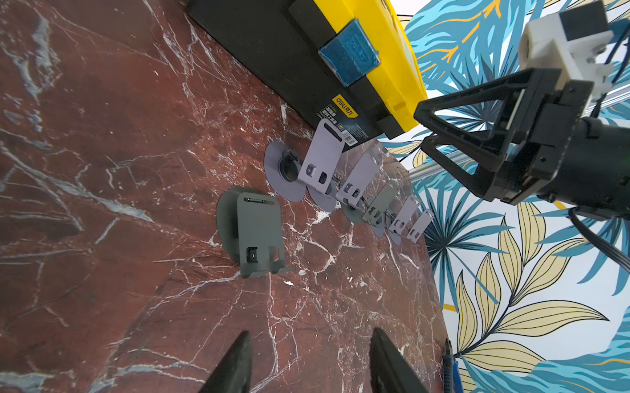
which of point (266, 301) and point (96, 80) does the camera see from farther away point (266, 301)
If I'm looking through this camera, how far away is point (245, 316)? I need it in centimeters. 23.7
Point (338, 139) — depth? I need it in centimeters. 31.7
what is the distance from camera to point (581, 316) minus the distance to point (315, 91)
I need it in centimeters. 20.7
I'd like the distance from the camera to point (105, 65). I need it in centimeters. 20.6
